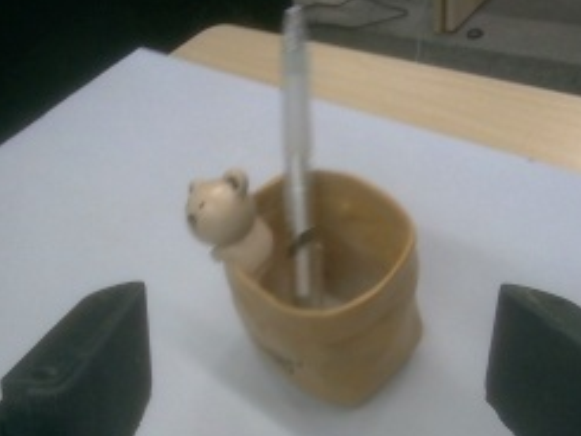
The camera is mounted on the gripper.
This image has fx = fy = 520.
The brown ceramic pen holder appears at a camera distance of 195 mm.
